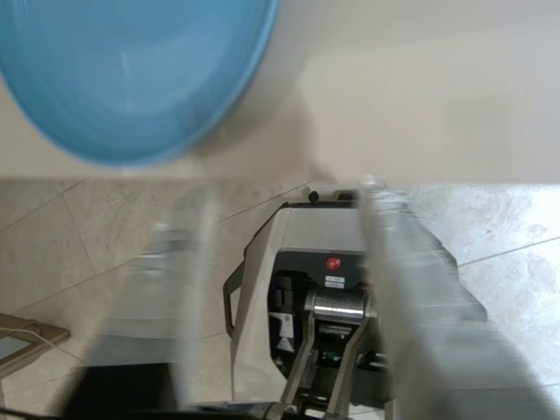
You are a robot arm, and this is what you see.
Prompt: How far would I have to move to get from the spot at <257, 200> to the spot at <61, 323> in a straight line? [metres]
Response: The Euclidean distance from the spot at <257, 200> to the spot at <61, 323> measures 1.05 m.

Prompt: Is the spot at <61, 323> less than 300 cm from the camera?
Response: yes

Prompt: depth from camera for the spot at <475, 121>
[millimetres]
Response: Seen from the camera, the spot at <475, 121> lies at a depth of 188 mm.

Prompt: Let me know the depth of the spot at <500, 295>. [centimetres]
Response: Along the camera's viewing axis, the spot at <500, 295> is 105 cm out.

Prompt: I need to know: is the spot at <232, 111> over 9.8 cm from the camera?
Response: yes

